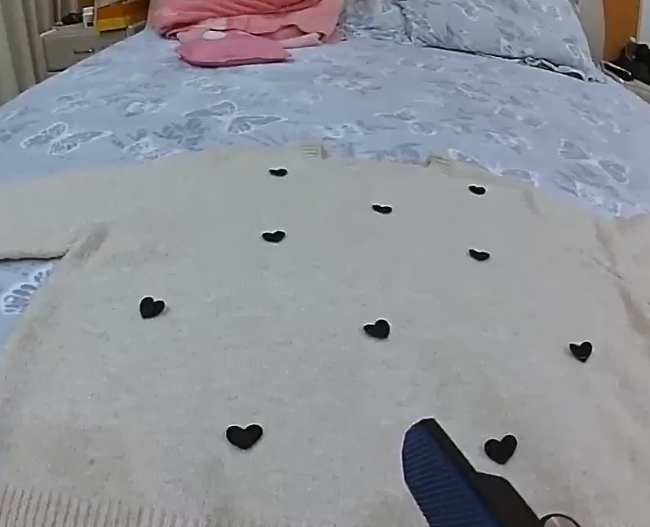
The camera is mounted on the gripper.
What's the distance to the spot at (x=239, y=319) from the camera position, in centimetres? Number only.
34.5
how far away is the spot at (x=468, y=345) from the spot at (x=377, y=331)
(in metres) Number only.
0.067
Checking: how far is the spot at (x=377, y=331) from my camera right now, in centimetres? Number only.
34.9
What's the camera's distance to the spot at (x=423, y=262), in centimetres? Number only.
43.1
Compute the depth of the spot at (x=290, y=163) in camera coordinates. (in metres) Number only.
0.585
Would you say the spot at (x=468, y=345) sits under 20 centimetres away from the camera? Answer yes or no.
No
